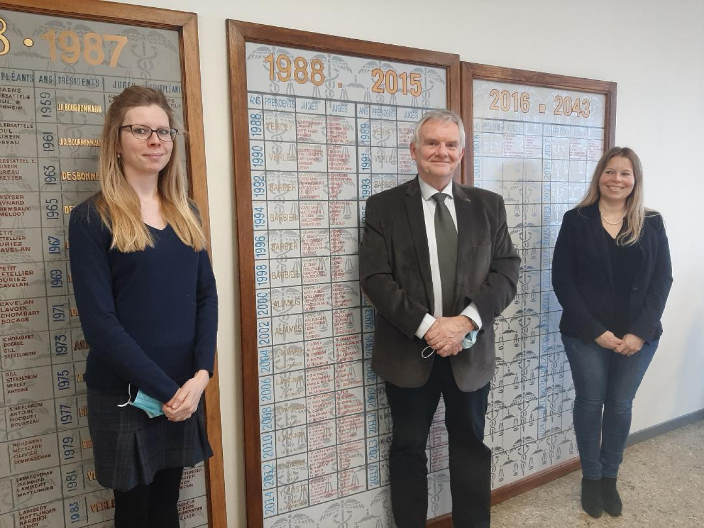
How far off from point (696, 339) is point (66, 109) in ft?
11.1

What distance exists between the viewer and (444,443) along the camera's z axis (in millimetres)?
2113

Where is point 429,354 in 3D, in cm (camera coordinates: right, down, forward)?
(26, 30, 173)

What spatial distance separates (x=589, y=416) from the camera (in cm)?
218

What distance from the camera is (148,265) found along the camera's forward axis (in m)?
1.26

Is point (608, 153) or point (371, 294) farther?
point (608, 153)

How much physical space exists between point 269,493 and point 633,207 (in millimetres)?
1804

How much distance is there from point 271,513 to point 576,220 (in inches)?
65.2

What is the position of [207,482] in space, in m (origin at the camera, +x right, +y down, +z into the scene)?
(-0.47, 0.71, 1.66)

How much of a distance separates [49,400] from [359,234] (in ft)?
3.62

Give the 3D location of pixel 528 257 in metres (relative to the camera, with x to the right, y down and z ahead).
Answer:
(0.80, -0.03, 2.32)

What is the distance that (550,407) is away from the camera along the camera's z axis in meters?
2.46

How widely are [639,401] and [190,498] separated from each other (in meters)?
2.43

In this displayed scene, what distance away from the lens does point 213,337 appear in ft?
4.57

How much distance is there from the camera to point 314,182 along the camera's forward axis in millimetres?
1776

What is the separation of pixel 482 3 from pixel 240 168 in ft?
4.19

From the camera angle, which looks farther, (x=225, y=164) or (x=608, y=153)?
(x=608, y=153)

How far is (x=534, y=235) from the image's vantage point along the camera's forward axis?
7.67 ft

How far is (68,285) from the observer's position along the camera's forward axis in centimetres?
146

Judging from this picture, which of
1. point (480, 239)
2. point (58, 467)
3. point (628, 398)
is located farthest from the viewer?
point (628, 398)

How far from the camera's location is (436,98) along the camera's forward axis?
201 centimetres

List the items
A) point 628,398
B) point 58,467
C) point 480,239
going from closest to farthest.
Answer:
point 58,467
point 480,239
point 628,398

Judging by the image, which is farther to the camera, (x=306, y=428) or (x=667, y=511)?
(x=667, y=511)
